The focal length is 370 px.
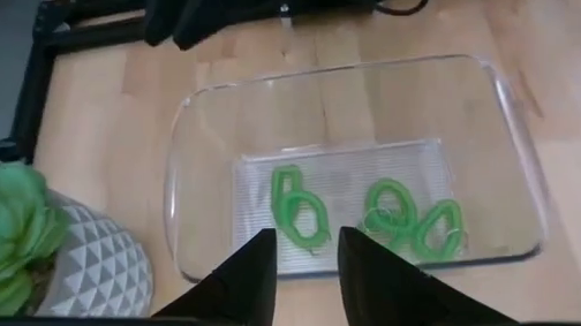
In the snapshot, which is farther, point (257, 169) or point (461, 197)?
point (257, 169)

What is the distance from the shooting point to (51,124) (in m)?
0.434

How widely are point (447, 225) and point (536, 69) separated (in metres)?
0.193

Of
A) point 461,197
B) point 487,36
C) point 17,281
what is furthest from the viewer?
point 487,36

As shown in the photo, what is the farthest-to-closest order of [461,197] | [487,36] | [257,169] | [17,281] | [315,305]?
[487,36] → [257,169] → [461,197] → [315,305] → [17,281]

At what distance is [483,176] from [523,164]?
1.51 inches

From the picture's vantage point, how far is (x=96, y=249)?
25.5 centimetres

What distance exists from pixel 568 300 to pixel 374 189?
0.172 m

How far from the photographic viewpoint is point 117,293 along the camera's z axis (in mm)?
273

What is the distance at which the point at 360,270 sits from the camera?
0.084 meters

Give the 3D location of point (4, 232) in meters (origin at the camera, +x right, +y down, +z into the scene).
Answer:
(-0.171, 0.041, 0.211)

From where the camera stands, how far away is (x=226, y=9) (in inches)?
9.27

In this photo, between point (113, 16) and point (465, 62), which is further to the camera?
point (113, 16)

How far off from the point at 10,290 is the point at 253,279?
20.8 cm

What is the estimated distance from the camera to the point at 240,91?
41.9 centimetres

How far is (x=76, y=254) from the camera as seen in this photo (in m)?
0.234

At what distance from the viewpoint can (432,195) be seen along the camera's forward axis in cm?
34.1

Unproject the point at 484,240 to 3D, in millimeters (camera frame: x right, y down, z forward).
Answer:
(165, 66, 320)

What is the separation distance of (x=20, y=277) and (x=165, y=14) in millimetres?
182

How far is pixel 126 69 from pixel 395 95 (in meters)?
0.321

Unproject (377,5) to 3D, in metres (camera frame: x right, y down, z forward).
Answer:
(0.097, -0.177, 0.431)

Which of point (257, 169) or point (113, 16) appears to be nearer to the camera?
point (257, 169)

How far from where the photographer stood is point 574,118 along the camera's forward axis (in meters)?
0.359
